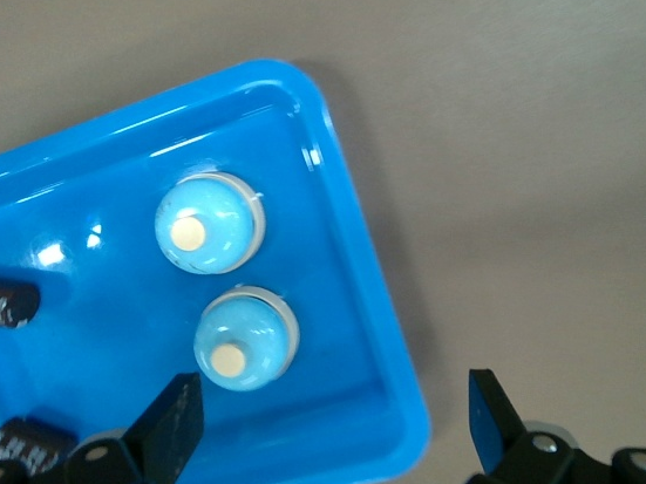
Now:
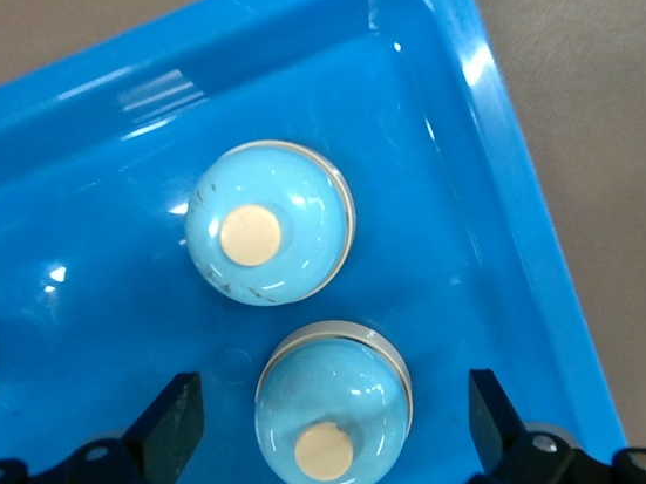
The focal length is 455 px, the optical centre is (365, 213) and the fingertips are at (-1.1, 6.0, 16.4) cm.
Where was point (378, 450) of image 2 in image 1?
[263, 363]
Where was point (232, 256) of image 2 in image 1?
[177, 245]
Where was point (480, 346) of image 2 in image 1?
[337, 304]
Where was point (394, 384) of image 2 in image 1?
[277, 326]
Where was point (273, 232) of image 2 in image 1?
[200, 232]
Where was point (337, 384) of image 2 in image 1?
[240, 323]
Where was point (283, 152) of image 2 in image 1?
[214, 183]
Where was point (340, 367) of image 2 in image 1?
[244, 313]
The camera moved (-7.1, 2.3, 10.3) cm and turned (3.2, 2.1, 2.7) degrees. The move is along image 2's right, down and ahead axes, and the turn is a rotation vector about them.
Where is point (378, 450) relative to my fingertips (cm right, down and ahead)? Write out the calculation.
In image 1: (263, 363)
Lens distortion: small
With the camera's turn undone = (263, 363) rotated by (-3.2, -2.1, -2.7) degrees = (251, 398)
Disparity in x = 251 - 378 = -127 px
Pixels from centre = 251 - 365 = -114 px
Depth = (focal length * move right - pixels from centre * move ahead) / disparity = (455 * (-7.1) - (-114) * 10.3) / (-127) = (-3230.5 - (-1174.2)) / (-127) = -2056.3 / (-127) = 16.2 cm
Right of the camera = (x - centre x) * depth / focal length = (378 - 365) * 16.2 / 455 = 0.5 cm
Down from the camera = (y - centre y) * depth / focal length = (450 - 213) * 16.2 / 455 = 8.4 cm
Offset = (right, down, depth) - fingertips = (0.5, 8.4, 16.2) - (-1.1, 6.0, 16.4) = (1.6, 2.4, -0.2) cm
Between the fingers? no
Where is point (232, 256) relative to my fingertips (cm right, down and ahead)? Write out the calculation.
In image 1: (177, 245)
Lens distortion: small
With the camera's turn undone = (177, 245) rotated by (-3.2, -2.1, -2.7) degrees = (158, 281)
Disparity in x = 158 - 232 = -74 px
Pixels from centre = 158 - 365 = -207 px
Depth = (focal length * move right - pixels from centre * move ahead) / disparity = (455 * (-7.1) - (-207) * 10.3) / (-74) = (-3230.5 - (-2132.1)) / (-74) = -1098.4 / (-74) = 14.8 cm
Right of the camera = (x - centre x) * depth / focal length = (232 - 365) * 14.8 / 455 = -4.3 cm
Down from the camera = (y - centre y) * depth / focal length = (256 - 213) * 14.8 / 455 = 1.4 cm
Offset = (right, down, depth) - fingertips = (-4.3, 1.4, 14.8) - (-1.1, 6.0, 16.4) = (-3.2, -4.6, -1.6) cm
Between the fingers? no
